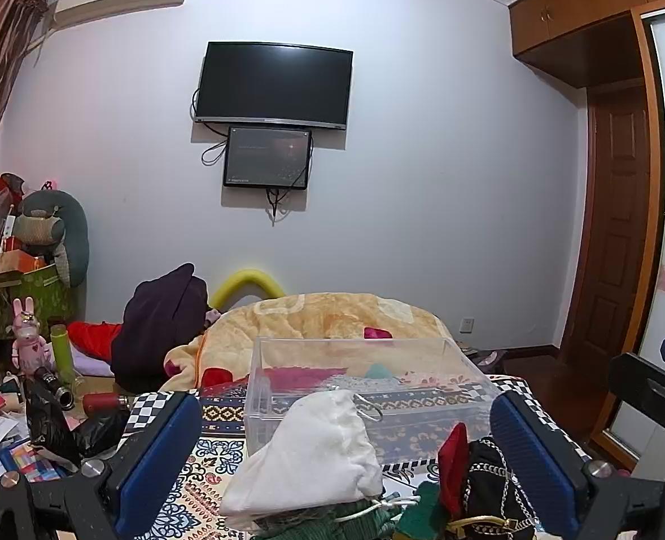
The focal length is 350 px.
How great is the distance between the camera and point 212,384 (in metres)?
0.687

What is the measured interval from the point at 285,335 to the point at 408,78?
4.971 ft

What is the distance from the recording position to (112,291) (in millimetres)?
1565

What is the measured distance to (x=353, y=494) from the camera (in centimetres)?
18.5

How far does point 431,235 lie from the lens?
1836mm

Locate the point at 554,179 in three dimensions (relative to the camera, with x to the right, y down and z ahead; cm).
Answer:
(147.3, -63.8, 192.7)

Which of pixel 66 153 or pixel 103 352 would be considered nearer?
pixel 103 352

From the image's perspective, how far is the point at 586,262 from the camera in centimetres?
191.5

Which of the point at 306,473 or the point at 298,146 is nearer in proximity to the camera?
the point at 306,473

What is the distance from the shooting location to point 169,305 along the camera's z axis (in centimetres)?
91.8

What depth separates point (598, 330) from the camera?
1.744 meters

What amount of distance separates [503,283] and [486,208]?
19.46 inches

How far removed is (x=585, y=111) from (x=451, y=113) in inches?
46.29

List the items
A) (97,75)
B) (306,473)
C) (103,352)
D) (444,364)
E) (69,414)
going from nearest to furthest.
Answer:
(306,473), (444,364), (69,414), (103,352), (97,75)

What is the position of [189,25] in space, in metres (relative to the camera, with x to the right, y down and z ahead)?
(-0.758, -1.298, 1.374)

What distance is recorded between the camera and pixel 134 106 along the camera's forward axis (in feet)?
4.637

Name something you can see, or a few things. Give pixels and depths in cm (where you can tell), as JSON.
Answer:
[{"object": "clear plastic box", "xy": [364, 383]}, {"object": "yellow blanket", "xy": [336, 315], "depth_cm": 96.6}, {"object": "white drawstring pouch", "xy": [313, 459], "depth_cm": 19.8}, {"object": "black chain-trimmed pouch", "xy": [497, 496]}]

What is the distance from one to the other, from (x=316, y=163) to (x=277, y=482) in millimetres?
1611
